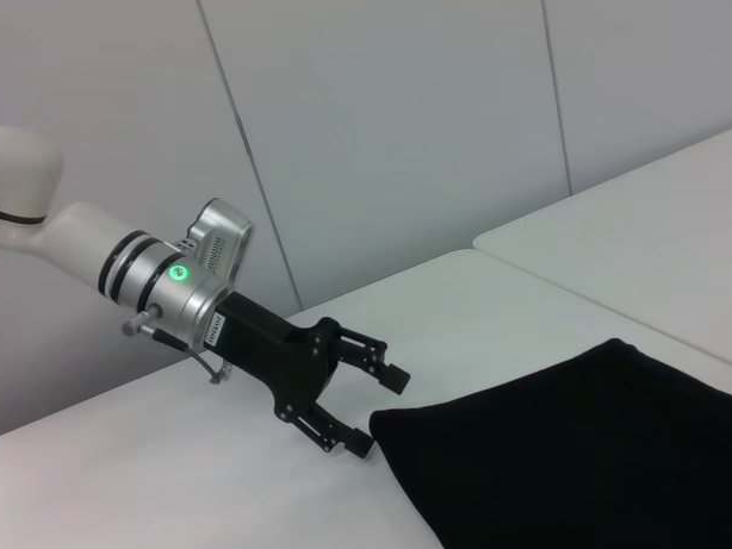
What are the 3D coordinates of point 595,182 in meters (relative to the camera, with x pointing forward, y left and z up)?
(0.981, -0.311, 0.124)

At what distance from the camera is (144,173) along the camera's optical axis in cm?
80.7

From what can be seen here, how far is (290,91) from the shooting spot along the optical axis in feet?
2.689

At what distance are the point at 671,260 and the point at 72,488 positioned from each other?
1.928 ft

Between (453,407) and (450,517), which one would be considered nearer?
(450,517)

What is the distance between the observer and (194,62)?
0.779 meters

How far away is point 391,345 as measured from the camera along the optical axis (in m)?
0.703

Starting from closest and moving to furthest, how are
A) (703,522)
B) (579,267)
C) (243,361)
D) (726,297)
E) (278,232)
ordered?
(703,522), (243,361), (726,297), (579,267), (278,232)

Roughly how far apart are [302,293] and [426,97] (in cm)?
28.7

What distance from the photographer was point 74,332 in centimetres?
83.0

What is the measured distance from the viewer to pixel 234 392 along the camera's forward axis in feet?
2.315

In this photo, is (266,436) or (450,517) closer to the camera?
(450,517)

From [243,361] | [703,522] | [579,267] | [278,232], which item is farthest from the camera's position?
[278,232]

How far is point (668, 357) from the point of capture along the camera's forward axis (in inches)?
21.94

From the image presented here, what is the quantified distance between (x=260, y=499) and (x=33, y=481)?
251 millimetres

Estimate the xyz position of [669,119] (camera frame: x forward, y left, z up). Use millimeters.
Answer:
(980, -409, 209)

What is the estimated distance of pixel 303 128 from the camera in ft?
2.751

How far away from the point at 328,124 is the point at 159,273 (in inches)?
15.56

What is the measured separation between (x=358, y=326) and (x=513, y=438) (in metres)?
0.280

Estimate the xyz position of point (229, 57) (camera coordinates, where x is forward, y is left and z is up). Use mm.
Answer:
(788, 147, 234)

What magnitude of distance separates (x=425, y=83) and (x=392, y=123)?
59 mm

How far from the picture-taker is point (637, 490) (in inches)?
17.30

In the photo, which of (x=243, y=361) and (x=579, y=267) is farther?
(x=579, y=267)
